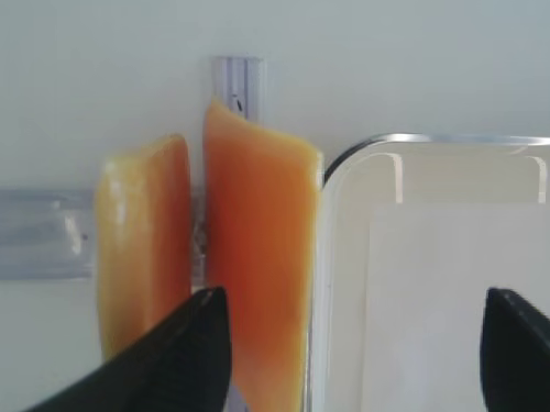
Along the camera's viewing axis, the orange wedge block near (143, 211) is twelve centimetres out.
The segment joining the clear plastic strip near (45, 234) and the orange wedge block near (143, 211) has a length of eleven centimetres.
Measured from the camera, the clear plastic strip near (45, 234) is twenty centimetres away.
